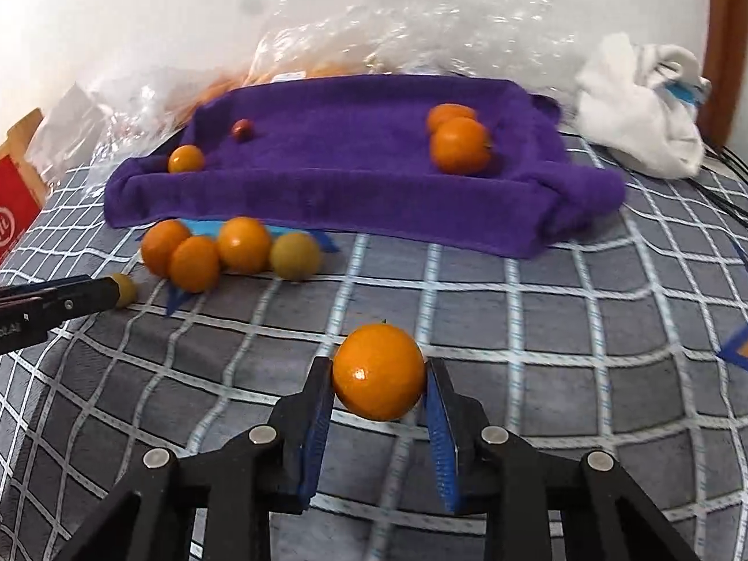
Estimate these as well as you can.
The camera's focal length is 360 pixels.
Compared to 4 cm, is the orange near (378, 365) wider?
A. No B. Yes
A. No
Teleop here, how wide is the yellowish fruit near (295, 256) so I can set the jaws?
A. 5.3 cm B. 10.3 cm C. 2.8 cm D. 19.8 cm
C. 2.8 cm
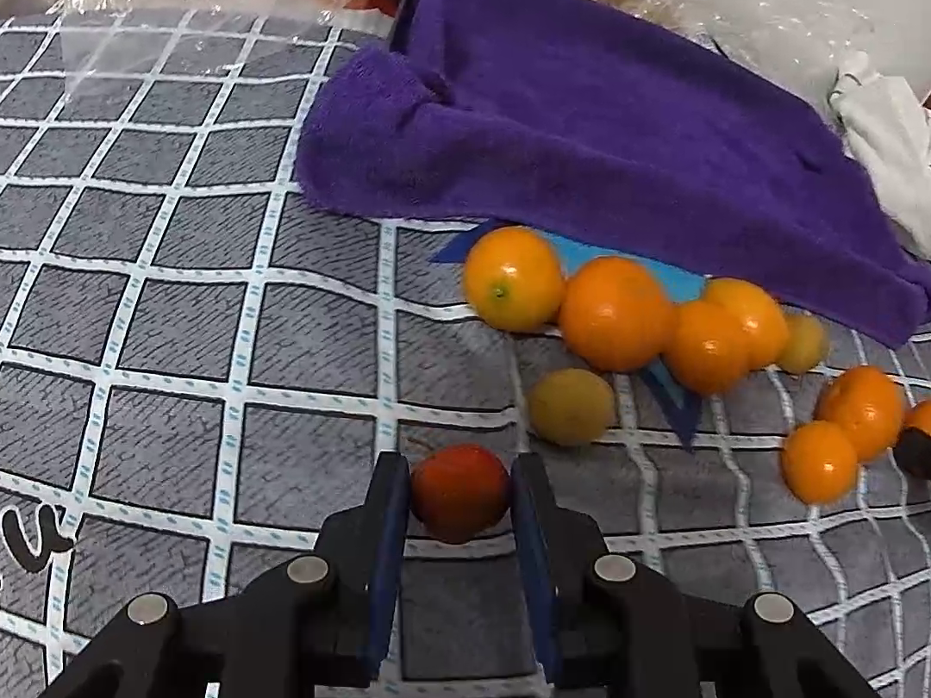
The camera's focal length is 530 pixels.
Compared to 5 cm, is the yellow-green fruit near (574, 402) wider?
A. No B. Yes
A. No
